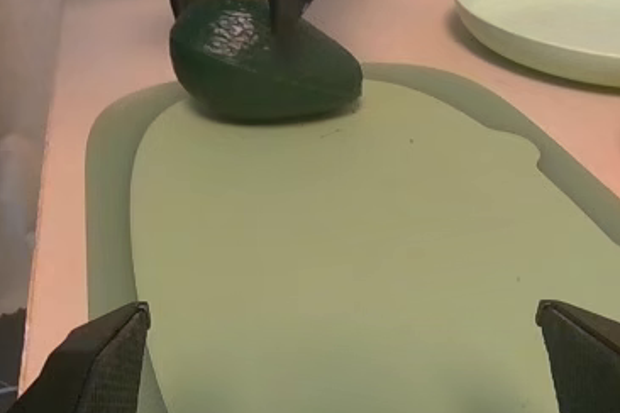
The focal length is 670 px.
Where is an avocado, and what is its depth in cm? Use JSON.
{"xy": [248, 73], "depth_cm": 30.4}
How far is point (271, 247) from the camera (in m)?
0.248
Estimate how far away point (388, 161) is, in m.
0.296
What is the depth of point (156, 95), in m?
0.345
